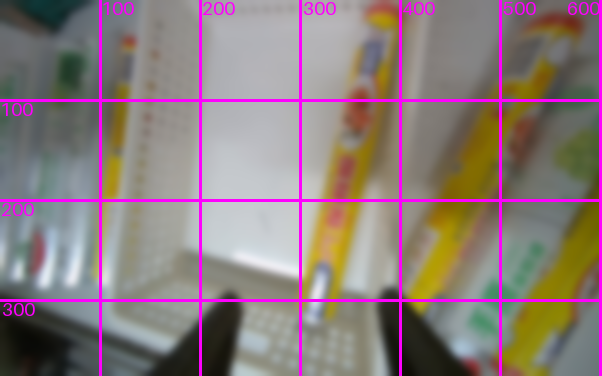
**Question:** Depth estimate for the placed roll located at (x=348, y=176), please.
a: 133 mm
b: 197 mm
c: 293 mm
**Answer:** b

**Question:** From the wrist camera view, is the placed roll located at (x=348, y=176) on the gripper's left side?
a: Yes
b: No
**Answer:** b

